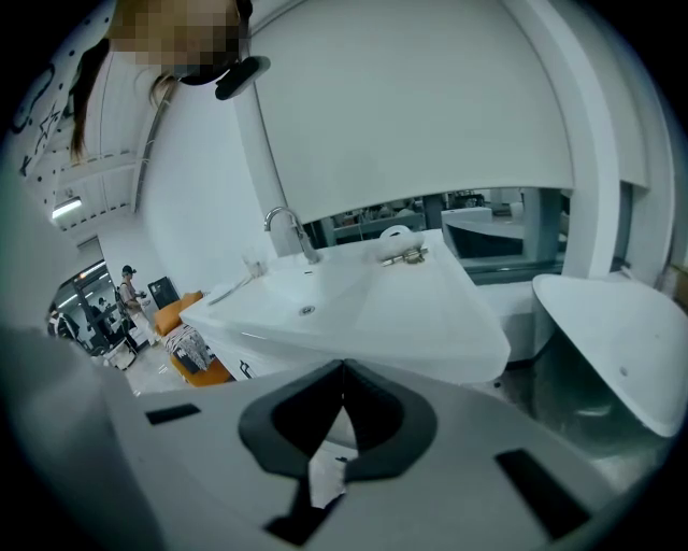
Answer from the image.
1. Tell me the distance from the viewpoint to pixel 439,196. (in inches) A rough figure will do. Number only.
25
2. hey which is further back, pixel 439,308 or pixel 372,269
pixel 372,269
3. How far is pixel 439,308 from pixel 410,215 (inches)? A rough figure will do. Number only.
44
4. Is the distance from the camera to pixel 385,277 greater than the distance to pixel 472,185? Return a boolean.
false
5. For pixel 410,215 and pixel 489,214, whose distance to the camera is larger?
pixel 489,214
